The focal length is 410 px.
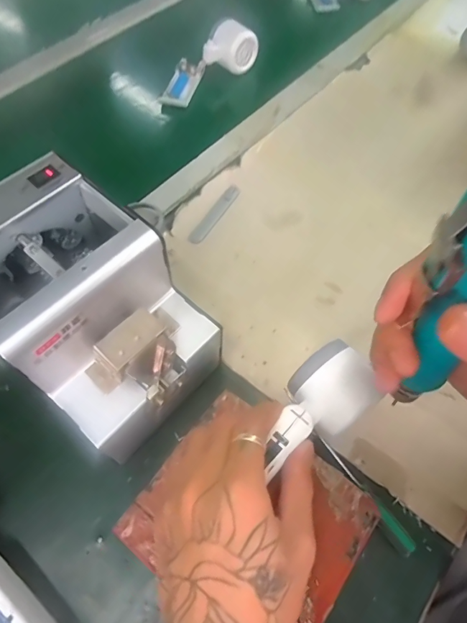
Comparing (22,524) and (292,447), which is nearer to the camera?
(292,447)

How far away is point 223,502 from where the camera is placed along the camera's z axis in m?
0.211

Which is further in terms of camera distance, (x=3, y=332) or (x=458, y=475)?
(x=458, y=475)

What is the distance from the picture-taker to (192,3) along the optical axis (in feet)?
4.419

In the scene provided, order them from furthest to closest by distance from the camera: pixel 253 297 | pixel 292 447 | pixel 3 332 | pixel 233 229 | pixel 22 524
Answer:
pixel 233 229 → pixel 253 297 → pixel 22 524 → pixel 292 447 → pixel 3 332

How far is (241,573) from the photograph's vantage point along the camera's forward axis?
20.1 cm

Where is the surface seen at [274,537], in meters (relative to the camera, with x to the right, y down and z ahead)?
(0.022, 0.118, 0.211)

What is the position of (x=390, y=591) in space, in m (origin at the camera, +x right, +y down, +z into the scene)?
(0.116, 0.206, 0.299)

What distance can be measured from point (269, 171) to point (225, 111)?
22.4 cm

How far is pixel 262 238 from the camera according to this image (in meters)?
0.462

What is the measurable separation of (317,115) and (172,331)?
0.404m

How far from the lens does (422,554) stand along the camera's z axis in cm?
31.0

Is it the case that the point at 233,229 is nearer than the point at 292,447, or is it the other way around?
the point at 292,447

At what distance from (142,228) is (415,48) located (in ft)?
1.902

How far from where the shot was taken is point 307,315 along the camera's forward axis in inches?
16.12

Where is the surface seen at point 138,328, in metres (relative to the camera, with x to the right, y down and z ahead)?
(-0.067, 0.012, 0.286)

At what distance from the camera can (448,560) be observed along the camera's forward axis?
310 millimetres

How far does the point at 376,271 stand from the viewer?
43.3cm

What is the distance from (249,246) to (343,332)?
0.463ft

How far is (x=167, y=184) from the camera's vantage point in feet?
1.571

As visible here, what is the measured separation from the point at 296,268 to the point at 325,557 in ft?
0.882

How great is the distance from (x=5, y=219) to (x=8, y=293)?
0.076m

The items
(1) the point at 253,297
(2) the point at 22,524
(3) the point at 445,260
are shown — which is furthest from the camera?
(1) the point at 253,297
